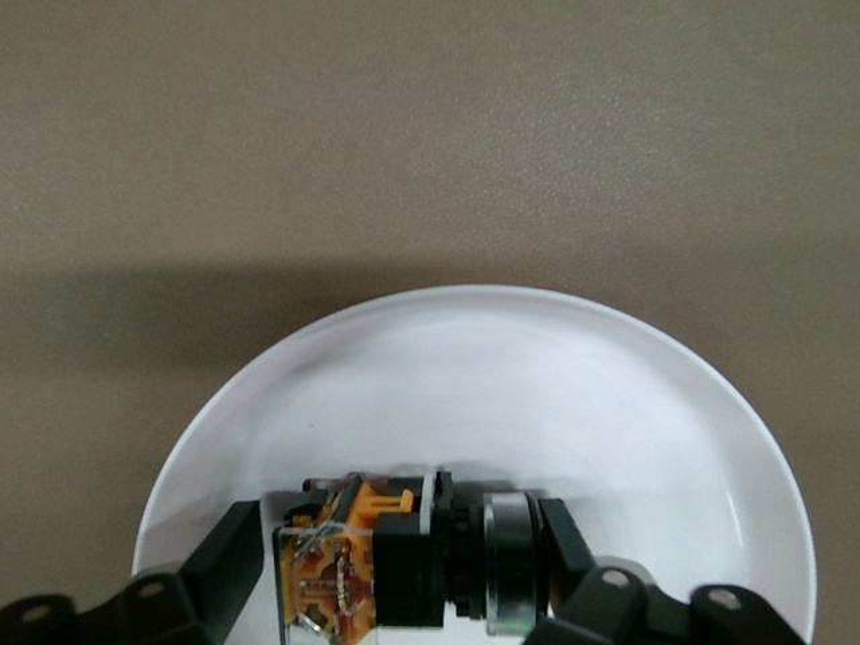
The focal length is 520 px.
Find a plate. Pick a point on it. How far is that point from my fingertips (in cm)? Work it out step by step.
Where the fingertips would meet: at (398, 513), depth: about 16.4 cm
Plate: at (547, 393), depth: about 14.5 cm
Forward = object depth - fingertip depth = 14.5 - 16.4 = -1.9 cm
Right of the fingertips: about 4.3 cm
Down from the fingertips: about -4.1 cm
Straight-line distance = sqrt(forward^2 + right^2 + down^2) = sqrt((-1.9)^2 + 4.3^2 + (-4.1)^2) = 6.2 cm
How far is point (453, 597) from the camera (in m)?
0.130
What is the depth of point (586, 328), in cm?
13.6
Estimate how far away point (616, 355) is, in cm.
13.8
